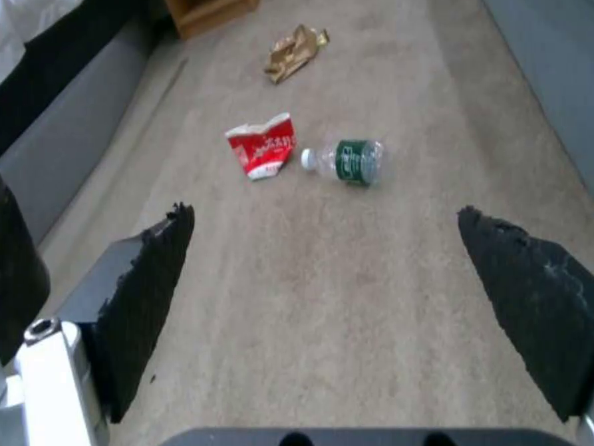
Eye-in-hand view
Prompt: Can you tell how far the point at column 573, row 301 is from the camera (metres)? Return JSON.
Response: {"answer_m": 0.074}

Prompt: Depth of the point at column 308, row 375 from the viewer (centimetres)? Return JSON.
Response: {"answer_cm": 44.2}

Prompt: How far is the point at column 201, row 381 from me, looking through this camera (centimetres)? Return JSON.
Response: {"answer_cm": 49.6}

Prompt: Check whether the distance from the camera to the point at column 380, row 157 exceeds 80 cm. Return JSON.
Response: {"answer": false}

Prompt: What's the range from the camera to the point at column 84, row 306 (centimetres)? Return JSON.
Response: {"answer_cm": 7.4}

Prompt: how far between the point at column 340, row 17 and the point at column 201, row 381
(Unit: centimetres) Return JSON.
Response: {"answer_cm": 95.8}

